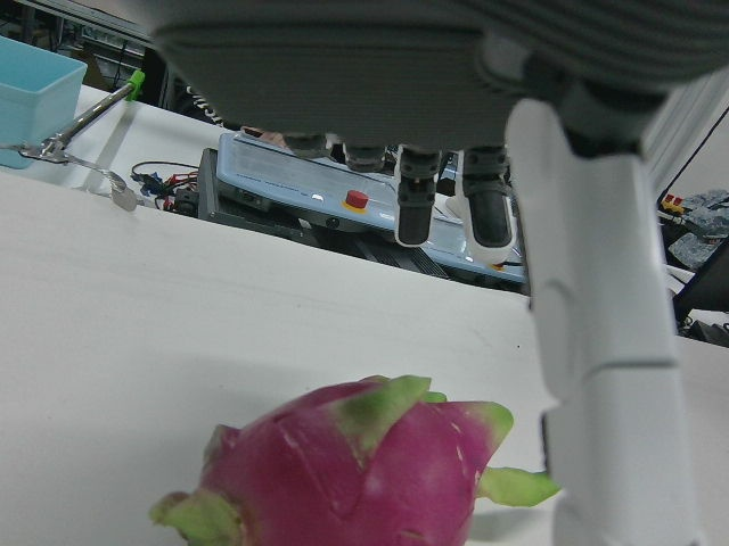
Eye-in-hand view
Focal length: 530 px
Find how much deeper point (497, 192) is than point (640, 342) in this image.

114 mm

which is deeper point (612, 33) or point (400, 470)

point (400, 470)

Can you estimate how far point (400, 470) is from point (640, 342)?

138 mm

